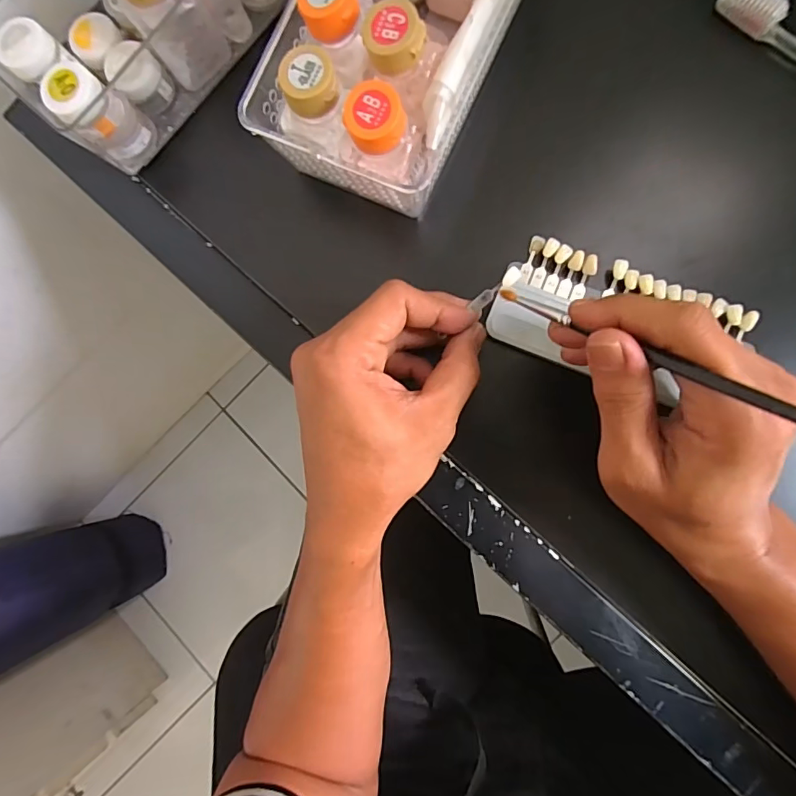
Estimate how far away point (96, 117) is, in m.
0.28
